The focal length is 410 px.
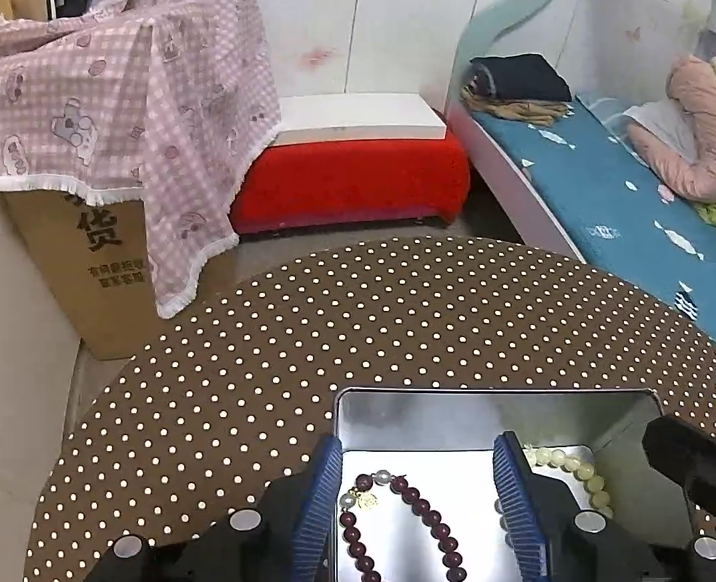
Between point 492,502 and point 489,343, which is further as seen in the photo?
point 489,343

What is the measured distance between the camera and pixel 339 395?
0.149m

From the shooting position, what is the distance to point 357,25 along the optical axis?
3.969 feet

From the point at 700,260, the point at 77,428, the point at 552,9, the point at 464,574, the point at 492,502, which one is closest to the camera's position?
the point at 464,574

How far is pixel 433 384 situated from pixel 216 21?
102.1cm

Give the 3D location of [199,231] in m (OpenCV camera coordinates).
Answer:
(-0.312, -0.120, 0.765)

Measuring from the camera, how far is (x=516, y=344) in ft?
0.828

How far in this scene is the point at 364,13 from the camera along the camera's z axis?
117.8 cm

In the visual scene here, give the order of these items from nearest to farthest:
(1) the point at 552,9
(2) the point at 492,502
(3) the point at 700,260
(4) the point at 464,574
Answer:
(4) the point at 464,574
(2) the point at 492,502
(3) the point at 700,260
(1) the point at 552,9

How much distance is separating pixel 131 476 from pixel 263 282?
15.4cm

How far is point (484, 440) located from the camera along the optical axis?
18.8 cm

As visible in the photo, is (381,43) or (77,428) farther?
(381,43)

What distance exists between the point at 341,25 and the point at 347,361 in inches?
53.34

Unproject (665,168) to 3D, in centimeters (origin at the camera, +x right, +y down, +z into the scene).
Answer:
(100.7, -45.6, 106.7)

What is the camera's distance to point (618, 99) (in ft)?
4.643

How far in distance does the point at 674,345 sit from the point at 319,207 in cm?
113.7

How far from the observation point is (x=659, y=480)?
0.133 metres

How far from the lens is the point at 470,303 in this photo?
0.901 ft

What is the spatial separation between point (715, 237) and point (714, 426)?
3.728 ft

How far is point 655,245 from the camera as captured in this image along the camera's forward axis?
83.4 cm

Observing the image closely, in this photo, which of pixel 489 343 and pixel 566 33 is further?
pixel 566 33

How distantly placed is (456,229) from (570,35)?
948mm

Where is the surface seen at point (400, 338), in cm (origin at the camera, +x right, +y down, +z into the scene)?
(2.6, 2.9, 25.3)
